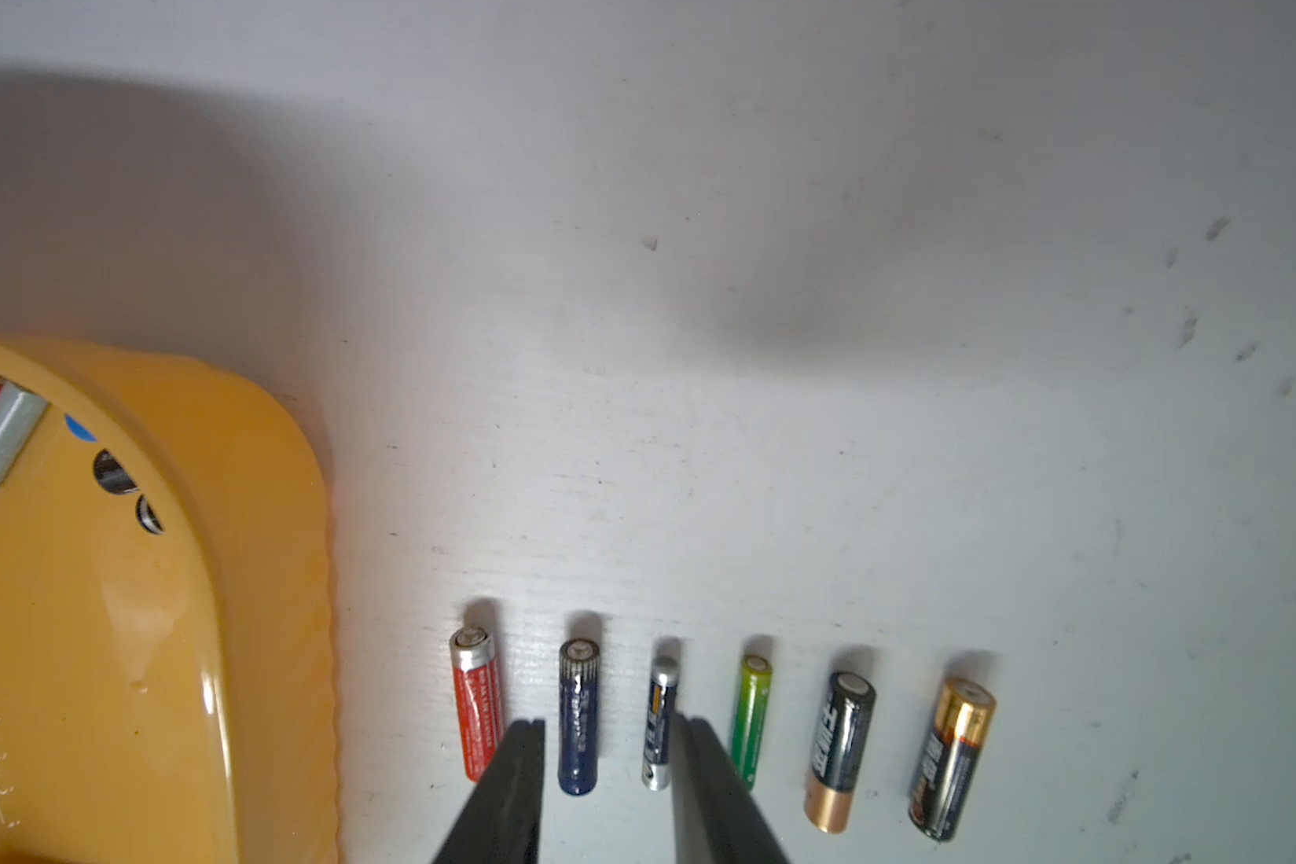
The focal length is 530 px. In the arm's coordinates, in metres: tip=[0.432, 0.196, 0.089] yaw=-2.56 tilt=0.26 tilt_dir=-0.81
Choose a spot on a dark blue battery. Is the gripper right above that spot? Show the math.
Dark blue battery: at (581, 653)
Going straight down, the gripper lands at: (613, 563)
Offset right in the image: about -0.009 m
Offset up in the image: about -0.025 m
Image right, in the arm's axes = (cos(yaw), sin(yaw)) = (cos(-2.56), sin(-2.56)) = (-0.836, -0.549)
Image up, in the arm's axes = (-sin(yaw), cos(yaw)) = (0.549, -0.836)
Move = offset right * image right + offset up * image up = -0.009 * (-0.836, -0.549) + (-0.025) * (0.549, -0.836) = (-0.006, 0.026) m
Target = tip + move = (0.432, 0.196) + (-0.006, 0.026) = (0.426, 0.222) m
Length of the move = sqrt((-0.006)^2 + 0.026^2) = 0.027 m
Lined up (within 0.02 m)? 0.027 >= 0.02, so no
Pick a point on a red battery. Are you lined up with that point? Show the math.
Red battery: at (471, 647)
Going straight down, the gripper lands at: (613, 563)
Offset right in the image: about -0.044 m
Offset up in the image: about -0.023 m
Image right, in the arm's axes = (cos(yaw), sin(yaw)) = (cos(-2.56), sin(-2.56)) = (-0.836, -0.549)
Image up, in the arm's axes = (-sin(yaw), cos(yaw)) = (0.549, -0.836)
Move = offset right * image right + offset up * image up = -0.044 * (-0.836, -0.549) + (-0.023) * (0.549, -0.836) = (0.024, 0.043) m
Target = tip + move = (0.432, 0.196) + (0.024, 0.043) = (0.456, 0.239) m
Length of the move = sqrt(0.024^2 + 0.043^2) = 0.049 m
Lined up (within 0.02 m)? 0.049 >= 0.02, so no
